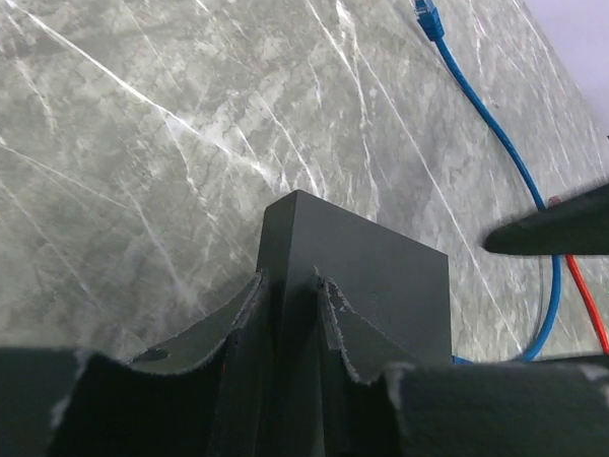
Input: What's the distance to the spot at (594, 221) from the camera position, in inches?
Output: 4.8
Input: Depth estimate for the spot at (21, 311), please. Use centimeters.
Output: 11.6
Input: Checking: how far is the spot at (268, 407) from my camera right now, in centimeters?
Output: 12.6
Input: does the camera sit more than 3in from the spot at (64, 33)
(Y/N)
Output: Y
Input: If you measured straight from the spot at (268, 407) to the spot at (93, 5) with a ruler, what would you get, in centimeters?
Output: 16.3
